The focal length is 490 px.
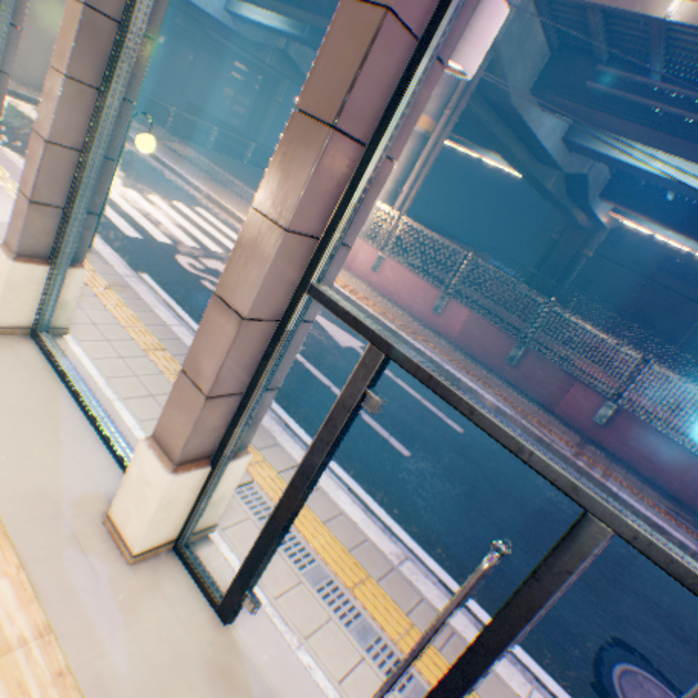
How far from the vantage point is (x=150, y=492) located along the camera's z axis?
322 cm

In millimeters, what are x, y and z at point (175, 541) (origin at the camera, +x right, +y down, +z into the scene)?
(-1301, 1418, 3612)

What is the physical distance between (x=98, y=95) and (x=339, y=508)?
4490 millimetres

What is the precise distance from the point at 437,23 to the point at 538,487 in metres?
7.80

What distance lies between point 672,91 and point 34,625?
19.1 meters

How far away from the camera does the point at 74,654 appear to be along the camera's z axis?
108 inches

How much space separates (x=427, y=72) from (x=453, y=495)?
560 centimetres

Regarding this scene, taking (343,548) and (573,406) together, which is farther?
(573,406)

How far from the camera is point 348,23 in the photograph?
2.34 metres

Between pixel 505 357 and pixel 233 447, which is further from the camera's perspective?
pixel 505 357

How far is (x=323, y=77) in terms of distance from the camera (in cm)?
242

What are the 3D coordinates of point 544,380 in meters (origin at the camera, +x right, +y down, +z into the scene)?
(4.62, 0.72, 12.14)

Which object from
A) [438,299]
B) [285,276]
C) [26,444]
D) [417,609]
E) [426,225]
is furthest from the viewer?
[426,225]

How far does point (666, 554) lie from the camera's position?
6.56 feet

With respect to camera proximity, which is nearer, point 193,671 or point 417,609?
point 193,671

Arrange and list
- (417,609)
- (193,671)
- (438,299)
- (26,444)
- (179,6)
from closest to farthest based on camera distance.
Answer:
(193,671), (26,444), (417,609), (438,299), (179,6)

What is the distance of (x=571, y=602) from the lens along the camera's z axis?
612 cm

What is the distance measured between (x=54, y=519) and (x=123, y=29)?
3.94 meters

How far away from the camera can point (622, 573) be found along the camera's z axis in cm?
742

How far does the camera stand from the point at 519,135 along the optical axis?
68.6 ft

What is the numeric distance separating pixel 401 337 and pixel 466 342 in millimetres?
2261

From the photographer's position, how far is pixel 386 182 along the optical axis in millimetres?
16002

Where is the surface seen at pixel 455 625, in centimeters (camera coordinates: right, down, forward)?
(91, 241, 449)
